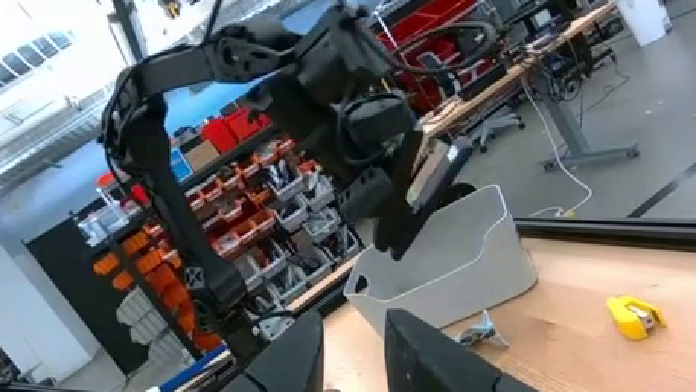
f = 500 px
How much more must the gripper move forward for its fingers to be level with the white container @ column 465, row 270? Round it. Answer in a sentence.
That'd be 35 cm.
left/right distance from the fingertips to the white container @ column 465, row 270
Round it. Tell me briefly.
Looks like 15 cm right.
